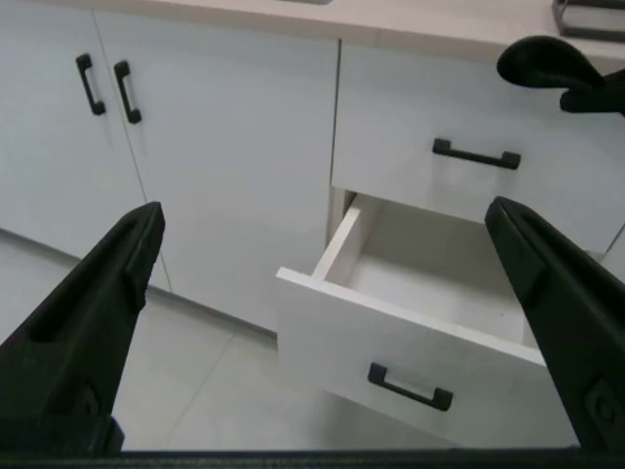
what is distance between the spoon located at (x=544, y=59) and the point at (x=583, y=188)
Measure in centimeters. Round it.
roughly 29 cm
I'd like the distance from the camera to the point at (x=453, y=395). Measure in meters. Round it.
Close to 0.50 m.
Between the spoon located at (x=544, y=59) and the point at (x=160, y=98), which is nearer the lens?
The closer one is the spoon located at (x=544, y=59).
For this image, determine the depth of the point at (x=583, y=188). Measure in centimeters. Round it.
About 51 cm.
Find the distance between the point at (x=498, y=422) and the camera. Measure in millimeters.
Its depth is about 506 mm.
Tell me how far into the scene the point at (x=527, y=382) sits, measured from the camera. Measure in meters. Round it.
It's 0.44 m away.
